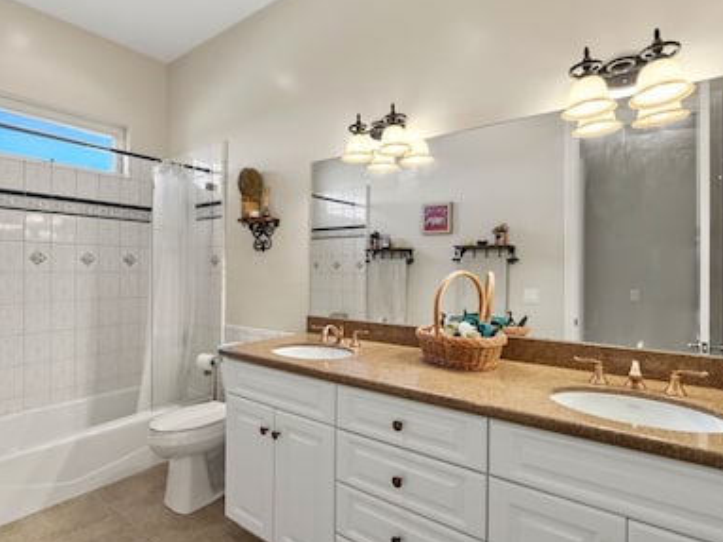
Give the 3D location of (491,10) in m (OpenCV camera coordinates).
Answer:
(0.53, -1.10, 1.94)

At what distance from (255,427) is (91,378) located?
1.79m

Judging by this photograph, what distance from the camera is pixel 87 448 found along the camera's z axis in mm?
2296

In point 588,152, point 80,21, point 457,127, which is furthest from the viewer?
point 80,21

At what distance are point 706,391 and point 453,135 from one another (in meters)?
1.30

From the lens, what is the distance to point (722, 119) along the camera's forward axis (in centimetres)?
152

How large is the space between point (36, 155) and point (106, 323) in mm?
1184

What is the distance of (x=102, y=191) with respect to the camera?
2969mm

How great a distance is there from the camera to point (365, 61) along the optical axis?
2.32m

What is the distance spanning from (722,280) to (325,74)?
2.00 meters

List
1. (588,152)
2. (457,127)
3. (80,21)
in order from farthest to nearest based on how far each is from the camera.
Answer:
1. (80,21)
2. (457,127)
3. (588,152)

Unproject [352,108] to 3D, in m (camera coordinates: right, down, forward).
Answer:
(-0.07, -0.86, 2.38)

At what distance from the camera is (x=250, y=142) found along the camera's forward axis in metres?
2.83

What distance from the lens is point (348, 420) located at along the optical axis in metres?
1.53

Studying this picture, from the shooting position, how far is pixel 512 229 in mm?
1860

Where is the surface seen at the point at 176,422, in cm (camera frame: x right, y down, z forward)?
(-96, 78, 221)

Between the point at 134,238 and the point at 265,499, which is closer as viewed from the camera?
the point at 265,499

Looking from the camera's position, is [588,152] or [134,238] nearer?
[588,152]

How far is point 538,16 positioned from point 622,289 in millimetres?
1111

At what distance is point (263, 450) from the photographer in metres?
1.80

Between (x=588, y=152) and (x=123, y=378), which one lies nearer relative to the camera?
(x=588, y=152)

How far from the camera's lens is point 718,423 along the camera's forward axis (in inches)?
48.3

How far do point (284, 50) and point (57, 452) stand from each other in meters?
2.55
